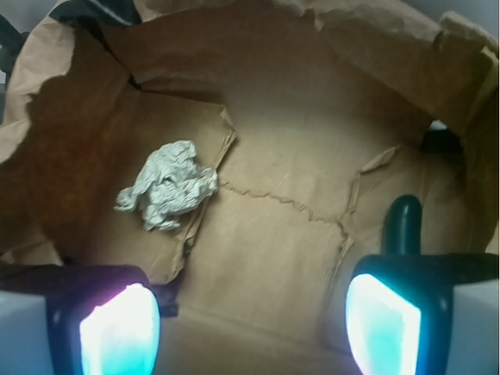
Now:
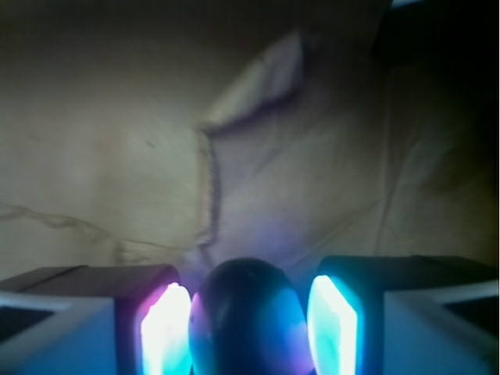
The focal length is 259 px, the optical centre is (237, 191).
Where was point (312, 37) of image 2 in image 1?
[396, 136]
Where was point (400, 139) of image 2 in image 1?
[430, 181]
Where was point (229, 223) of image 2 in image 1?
[358, 207]
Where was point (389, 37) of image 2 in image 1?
[428, 140]
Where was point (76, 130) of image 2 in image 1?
[294, 164]
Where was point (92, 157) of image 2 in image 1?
[302, 176]
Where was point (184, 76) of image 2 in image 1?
[341, 146]
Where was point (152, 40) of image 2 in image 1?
[328, 130]
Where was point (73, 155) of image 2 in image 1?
[293, 174]
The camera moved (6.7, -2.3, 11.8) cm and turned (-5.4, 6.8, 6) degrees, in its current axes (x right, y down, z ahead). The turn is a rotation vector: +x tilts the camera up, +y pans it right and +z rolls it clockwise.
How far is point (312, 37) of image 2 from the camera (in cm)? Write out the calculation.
In image 1: (396, 136)
Lens distortion: too large to triangulate
Depth by eye ≈ 7.5 cm
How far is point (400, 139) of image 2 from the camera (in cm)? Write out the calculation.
In image 1: (430, 181)
Lens distortion: too large to triangulate
Depth by eye ≈ 6.9 cm
